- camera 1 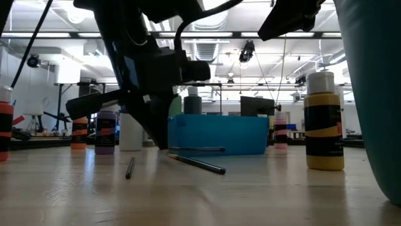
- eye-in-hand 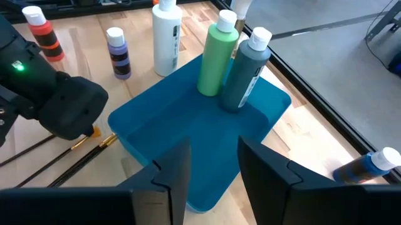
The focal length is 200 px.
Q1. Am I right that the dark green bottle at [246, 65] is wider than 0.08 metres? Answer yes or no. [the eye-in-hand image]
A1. no

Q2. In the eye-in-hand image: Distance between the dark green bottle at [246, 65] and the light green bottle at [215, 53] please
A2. 0.057 metres

